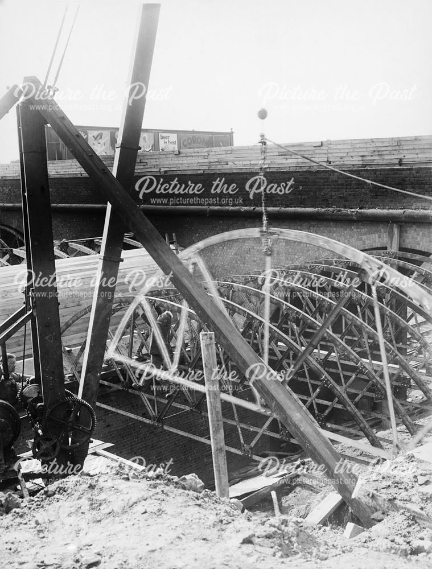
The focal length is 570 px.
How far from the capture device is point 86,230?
57.4 ft

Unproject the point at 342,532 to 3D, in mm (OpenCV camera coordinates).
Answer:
(971, 1901, 4379)

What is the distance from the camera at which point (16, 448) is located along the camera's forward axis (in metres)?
9.73

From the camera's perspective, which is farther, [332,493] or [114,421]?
[114,421]

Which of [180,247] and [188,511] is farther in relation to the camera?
[180,247]

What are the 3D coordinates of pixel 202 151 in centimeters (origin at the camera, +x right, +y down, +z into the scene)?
(-32, -325, 1401)

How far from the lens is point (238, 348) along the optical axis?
14.7ft

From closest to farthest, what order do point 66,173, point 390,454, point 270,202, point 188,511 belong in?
point 188,511 < point 390,454 < point 270,202 < point 66,173

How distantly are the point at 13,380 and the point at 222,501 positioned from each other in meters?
2.85

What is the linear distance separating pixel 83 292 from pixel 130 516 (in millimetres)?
6886

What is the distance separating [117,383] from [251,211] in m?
4.93

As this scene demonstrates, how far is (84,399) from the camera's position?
5457 millimetres

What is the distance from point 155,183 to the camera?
606 inches

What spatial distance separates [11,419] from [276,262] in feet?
28.8

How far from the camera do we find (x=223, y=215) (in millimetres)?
13852

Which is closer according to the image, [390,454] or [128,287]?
[390,454]

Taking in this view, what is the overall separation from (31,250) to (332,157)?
805cm

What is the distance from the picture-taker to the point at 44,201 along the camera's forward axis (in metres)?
5.07

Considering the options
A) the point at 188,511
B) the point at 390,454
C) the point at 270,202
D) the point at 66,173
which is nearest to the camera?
the point at 188,511

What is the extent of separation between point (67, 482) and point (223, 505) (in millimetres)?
1315

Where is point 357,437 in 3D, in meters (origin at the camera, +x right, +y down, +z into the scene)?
(2.54, 2.76, 10.29)

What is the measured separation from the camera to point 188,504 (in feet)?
13.3

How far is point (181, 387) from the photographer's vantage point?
8.66 meters
